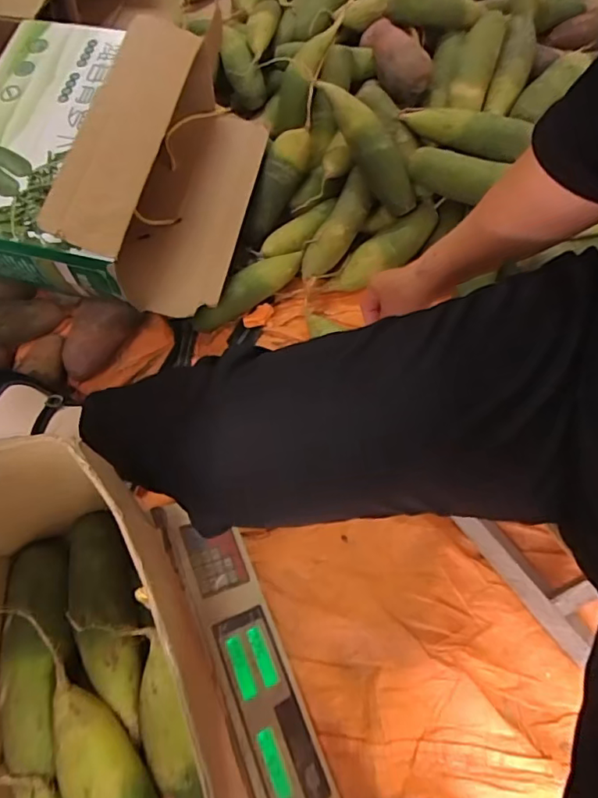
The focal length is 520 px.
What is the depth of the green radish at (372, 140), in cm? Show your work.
Opposite edges: (332, 84), (400, 217)
Actual size ≈ 21.5 cm
Size in pixels = √((400 - 332)² + (217 - 84)²) = 149 px
Distance from the camera = focal length × actual size / size in pixels = 520 × 21.5 / 149 = 75.0 cm
